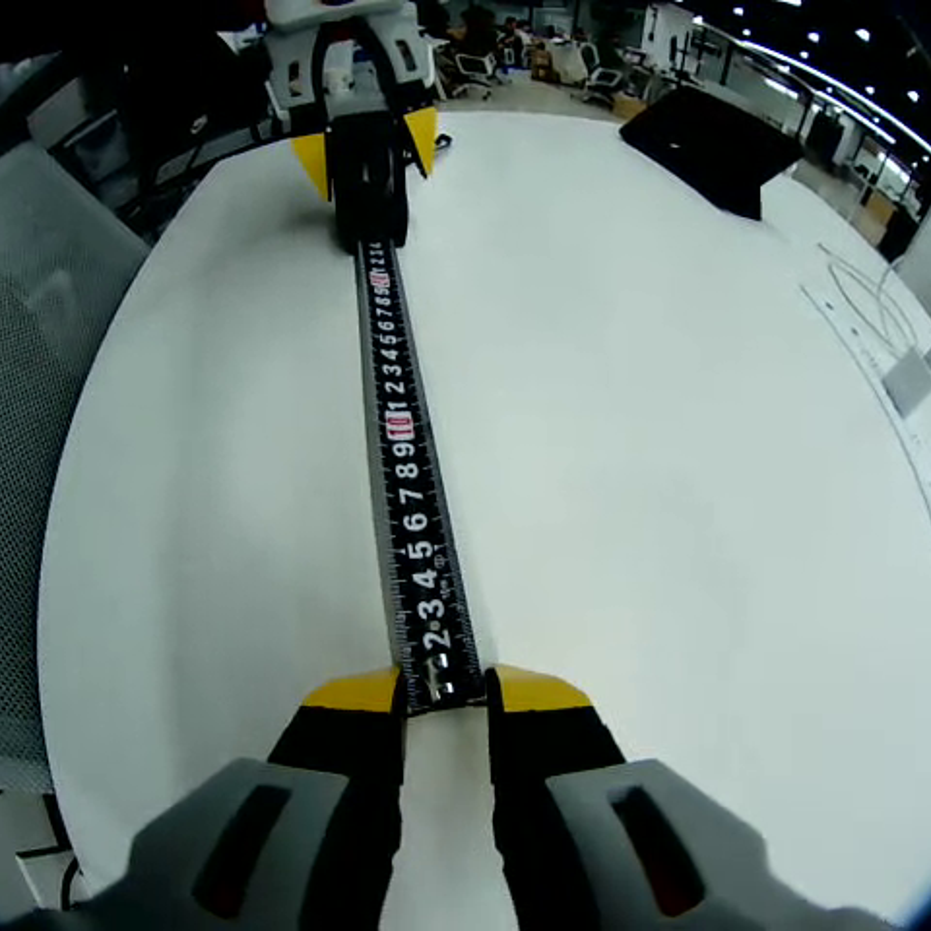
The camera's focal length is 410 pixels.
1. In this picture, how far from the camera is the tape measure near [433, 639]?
About 12.1cm.
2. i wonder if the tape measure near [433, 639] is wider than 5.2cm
No.
